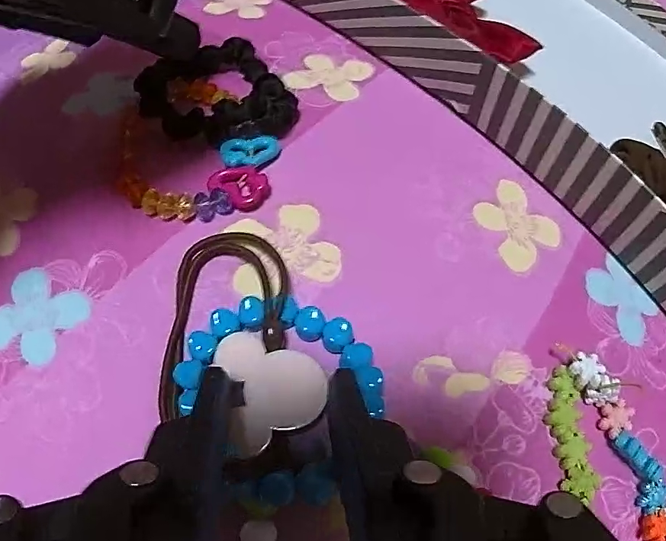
> Give me the depth of the spot at pixel 266,524.
[1] 10.1 inches [2] 6.7 inches [3] 3.0 inches [4] 4.5 inches
4
> Along the viewing direction, how far away is the spot at pixel 305,376?
[1] 4.7 inches [2] 8.1 inches
1
> Tell me how far it is between the spot at pixel 546,75 and the spot at pixel 305,376.
[1] 8.3 inches [2] 15.0 inches [3] 4.5 inches
1
> Check which of the spot at pixel 471,232 and the spot at pixel 165,353 is farther from the camera.
[1] the spot at pixel 165,353 [2] the spot at pixel 471,232
2
> What's the additional depth of the spot at pixel 160,137 compared with the spot at pixel 62,411?
[1] 1.4 inches [2] 2.2 inches
2
> Quick sanity check: the spot at pixel 546,75 more than 19 inches out from the camera?
[1] Yes [2] No
2
> What is the Euclidean distance between the spot at pixel 471,232 and the spot at pixel 165,353?
[1] 1.5 inches [2] 4.5 inches [3] 2.6 inches
2
